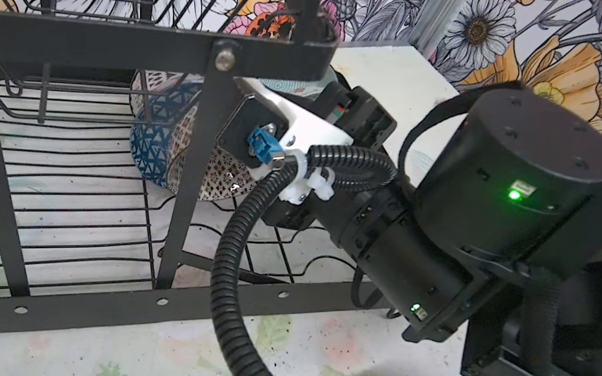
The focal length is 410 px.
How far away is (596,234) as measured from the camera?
0.663 feet

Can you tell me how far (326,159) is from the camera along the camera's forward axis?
0.213 m

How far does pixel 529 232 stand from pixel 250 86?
13.9 cm

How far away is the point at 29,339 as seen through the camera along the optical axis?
0.279m

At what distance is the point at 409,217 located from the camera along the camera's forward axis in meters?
0.253

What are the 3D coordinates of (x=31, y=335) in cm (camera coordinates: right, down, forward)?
(-20.8, 10.7, 28.2)

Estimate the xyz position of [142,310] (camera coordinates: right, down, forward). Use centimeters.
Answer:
(-12.2, 8.8, 29.9)

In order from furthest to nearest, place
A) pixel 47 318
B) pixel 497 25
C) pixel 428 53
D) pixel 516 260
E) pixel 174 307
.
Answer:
1. pixel 428 53
2. pixel 497 25
3. pixel 174 307
4. pixel 47 318
5. pixel 516 260

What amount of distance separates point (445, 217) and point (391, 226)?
4.3cm

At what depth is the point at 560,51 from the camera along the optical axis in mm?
739

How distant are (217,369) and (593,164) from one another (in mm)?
269

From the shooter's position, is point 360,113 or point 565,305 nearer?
point 565,305

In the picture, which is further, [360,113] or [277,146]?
[360,113]

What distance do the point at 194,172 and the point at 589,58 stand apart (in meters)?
0.694

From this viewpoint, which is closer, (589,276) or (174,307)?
(589,276)

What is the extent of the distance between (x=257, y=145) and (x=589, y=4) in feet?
2.228

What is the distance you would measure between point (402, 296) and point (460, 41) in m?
0.716

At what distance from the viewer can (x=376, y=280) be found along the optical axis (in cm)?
26.3

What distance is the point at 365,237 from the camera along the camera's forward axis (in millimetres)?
262

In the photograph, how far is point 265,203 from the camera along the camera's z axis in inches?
7.06

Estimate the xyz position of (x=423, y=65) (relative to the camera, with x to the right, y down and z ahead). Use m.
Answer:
(0.203, -0.200, 0.808)

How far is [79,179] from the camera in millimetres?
378

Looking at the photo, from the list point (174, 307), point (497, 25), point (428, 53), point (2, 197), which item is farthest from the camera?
point (428, 53)
